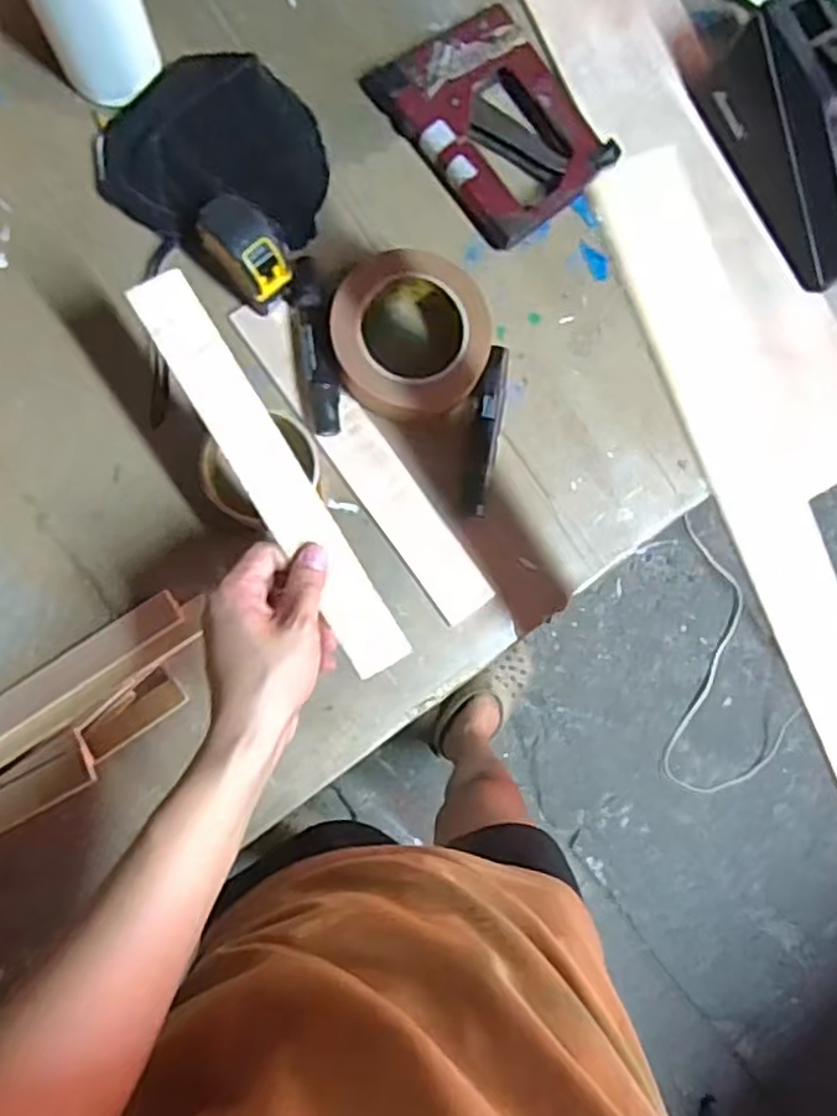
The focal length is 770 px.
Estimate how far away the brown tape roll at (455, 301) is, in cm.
58.1
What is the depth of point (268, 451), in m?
0.48
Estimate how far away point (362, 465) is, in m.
0.59
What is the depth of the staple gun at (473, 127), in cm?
61.5
